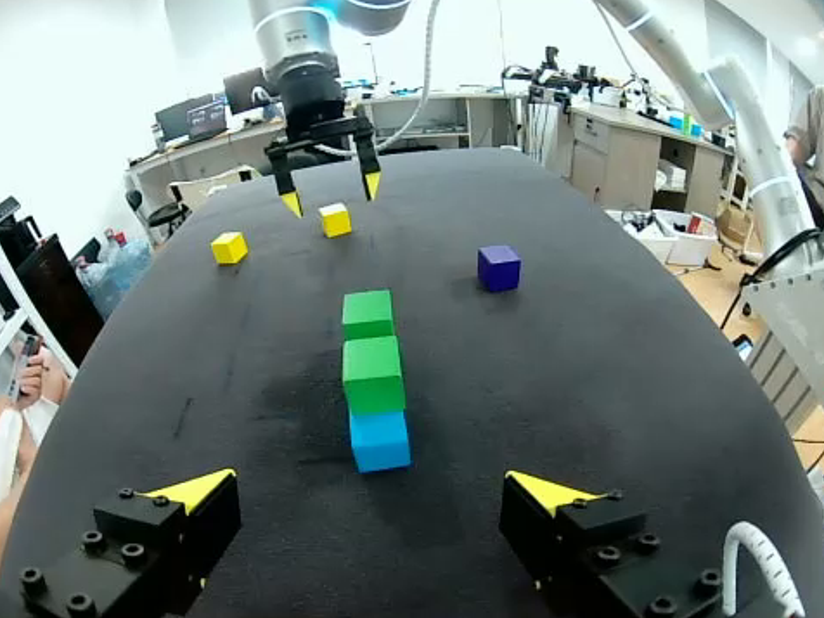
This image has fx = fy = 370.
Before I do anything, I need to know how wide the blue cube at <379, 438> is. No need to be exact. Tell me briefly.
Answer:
The blue cube at <379, 438> has a width of 3 cm.
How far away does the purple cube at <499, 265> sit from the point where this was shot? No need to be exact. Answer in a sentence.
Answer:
The camera is separated from the purple cube at <499, 265> by 30 cm.
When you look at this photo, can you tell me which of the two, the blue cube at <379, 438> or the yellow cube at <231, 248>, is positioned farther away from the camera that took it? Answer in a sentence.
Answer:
Of the pair the blue cube at <379, 438> and the yellow cube at <231, 248>, the one farther out is the yellow cube.
